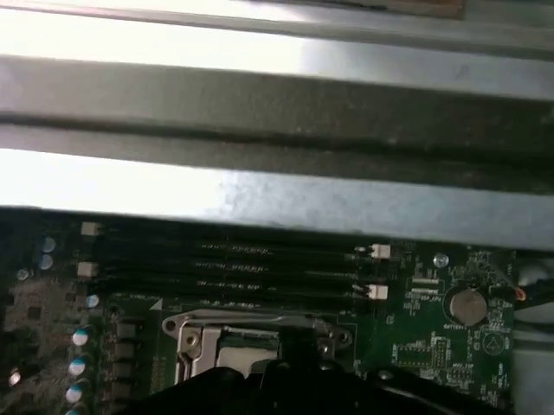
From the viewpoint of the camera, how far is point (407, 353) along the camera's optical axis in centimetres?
18.8

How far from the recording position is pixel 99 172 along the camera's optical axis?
0.136 ft

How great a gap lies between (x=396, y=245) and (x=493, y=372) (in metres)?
0.089

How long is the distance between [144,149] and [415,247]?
18.0 cm

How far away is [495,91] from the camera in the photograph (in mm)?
220

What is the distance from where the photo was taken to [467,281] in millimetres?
191

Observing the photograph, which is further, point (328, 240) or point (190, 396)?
point (328, 240)

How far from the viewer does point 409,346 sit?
0.188 m

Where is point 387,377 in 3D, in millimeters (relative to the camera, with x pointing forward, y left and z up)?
(103, -34, -50)

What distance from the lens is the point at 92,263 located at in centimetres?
17.1

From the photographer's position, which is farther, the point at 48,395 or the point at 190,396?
the point at 48,395

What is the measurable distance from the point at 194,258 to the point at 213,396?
10.5 centimetres

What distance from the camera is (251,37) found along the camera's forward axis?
22.0 cm

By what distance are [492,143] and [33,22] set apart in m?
0.273

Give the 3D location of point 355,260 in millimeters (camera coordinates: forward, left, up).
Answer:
(187, -44, -27)

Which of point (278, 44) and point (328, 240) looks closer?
point (328, 240)

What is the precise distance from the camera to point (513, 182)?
4.3 cm
